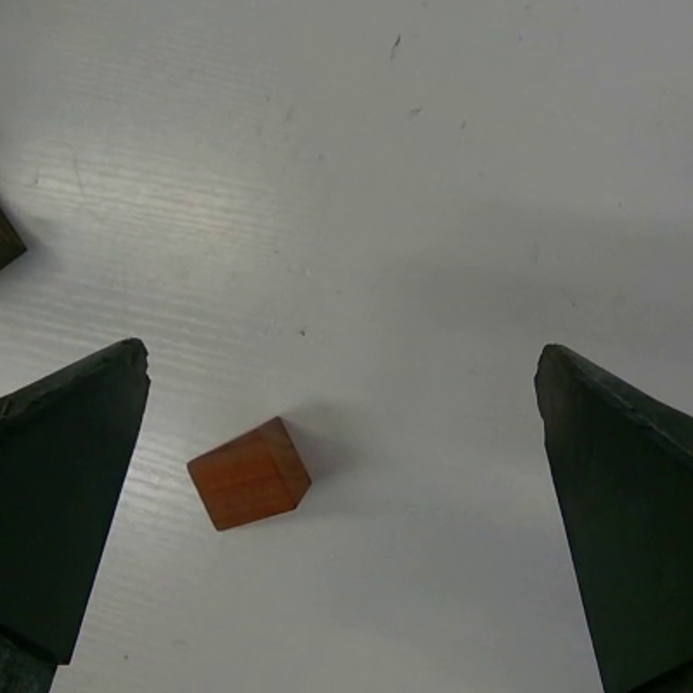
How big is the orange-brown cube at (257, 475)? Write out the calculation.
Actual span ≈ 4.2 cm
Edge pixels: (203, 502), (300, 455)
Apparent span = sqrt((300 - 203)^2 + (502 - 455)^2) = 108 px
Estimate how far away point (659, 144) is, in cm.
26.8
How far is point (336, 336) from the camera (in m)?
0.269
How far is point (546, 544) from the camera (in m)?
0.258
